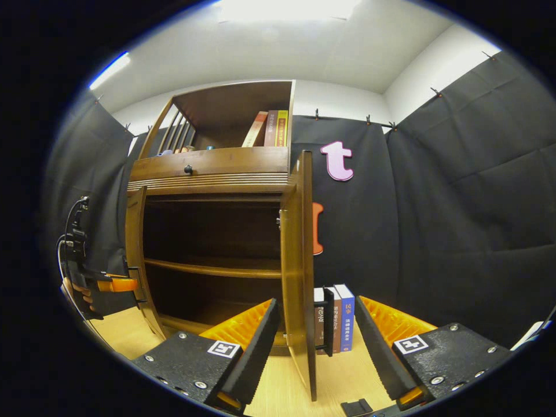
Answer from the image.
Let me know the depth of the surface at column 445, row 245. About 57.4 cm.
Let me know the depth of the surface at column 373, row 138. About 112.6 cm.
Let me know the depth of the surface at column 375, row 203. About 99.7 cm.
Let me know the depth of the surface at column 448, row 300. About 45.5 cm.
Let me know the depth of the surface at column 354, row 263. About 93.3 cm.
